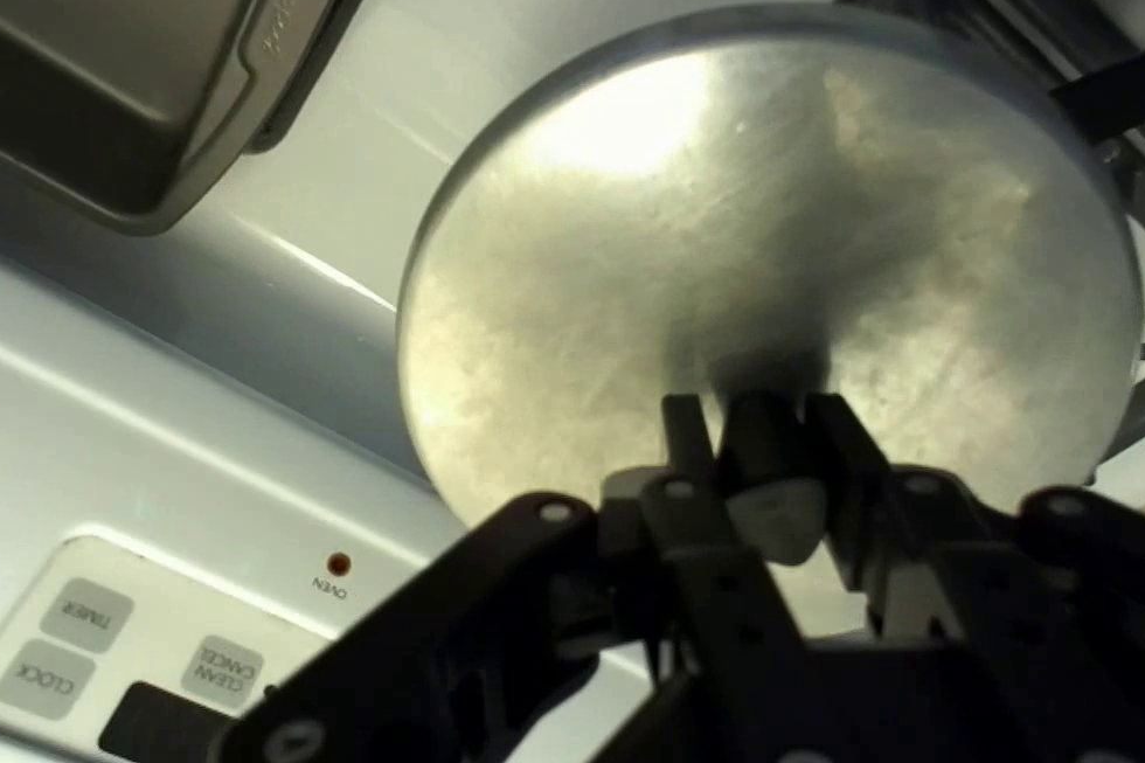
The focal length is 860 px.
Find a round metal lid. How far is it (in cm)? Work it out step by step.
Pixel: (782, 203)
Opposite edges: (408, 268), (1133, 251)
Span in the image = √((1133 - 408)² + (268 - 251)²) = 725 px
Physical span ≈ 13.0 cm
Depth = focal length · physical span / span in the image = 860 · 13.0 / 725 = 15.4 cm
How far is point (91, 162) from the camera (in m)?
0.311
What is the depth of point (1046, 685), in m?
0.079
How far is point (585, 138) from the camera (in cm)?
14.3
